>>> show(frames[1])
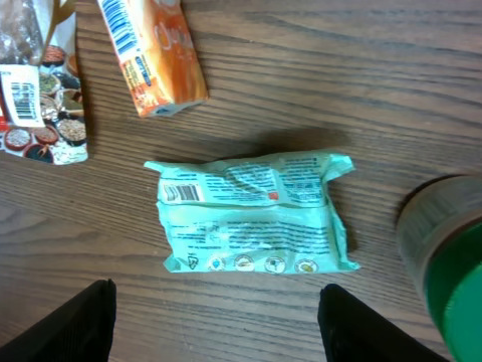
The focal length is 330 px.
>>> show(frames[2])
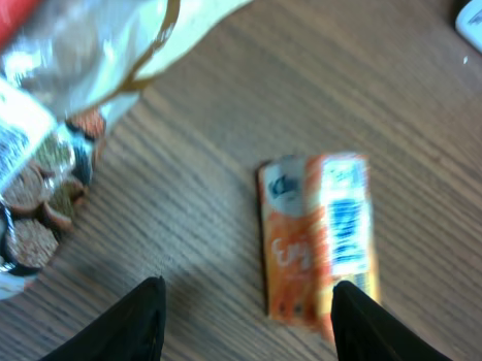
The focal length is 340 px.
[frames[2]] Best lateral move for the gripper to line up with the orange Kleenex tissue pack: right.
